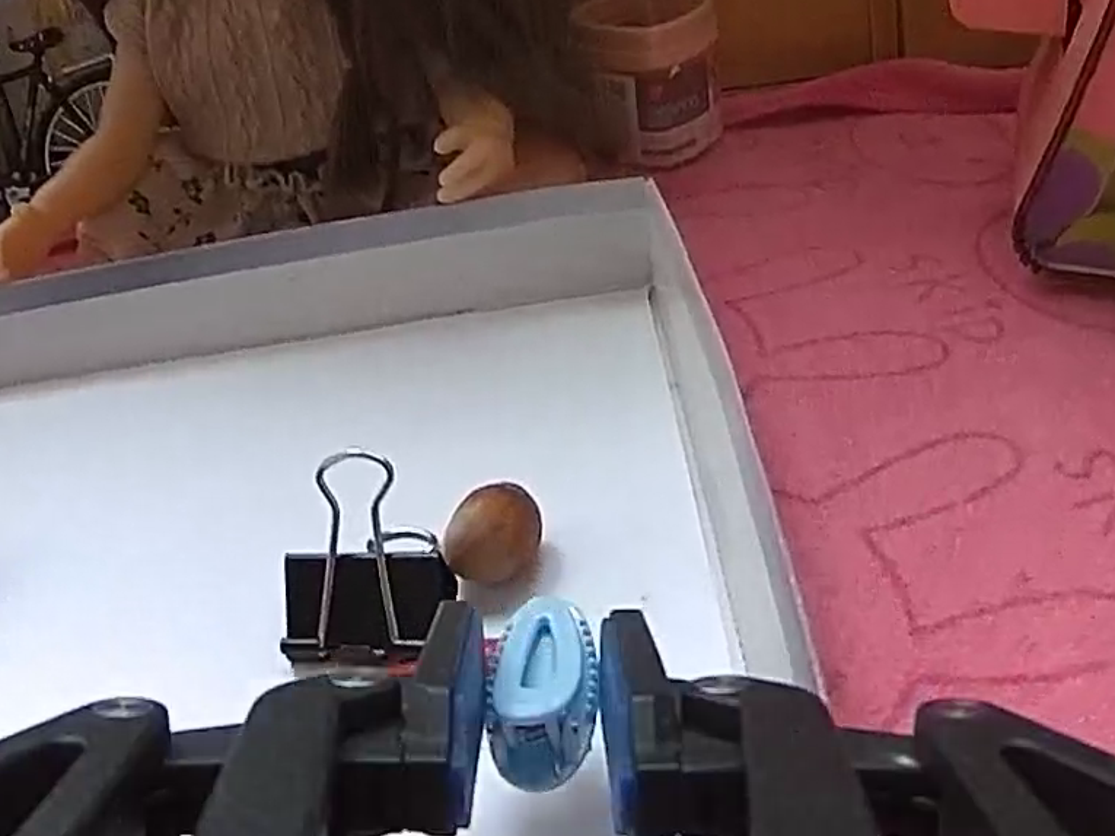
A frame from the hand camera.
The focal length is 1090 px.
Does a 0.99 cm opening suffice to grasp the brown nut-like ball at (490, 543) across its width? no
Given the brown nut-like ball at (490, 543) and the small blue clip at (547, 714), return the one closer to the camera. small blue clip
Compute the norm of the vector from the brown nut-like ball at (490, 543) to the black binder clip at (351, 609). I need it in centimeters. 3.1
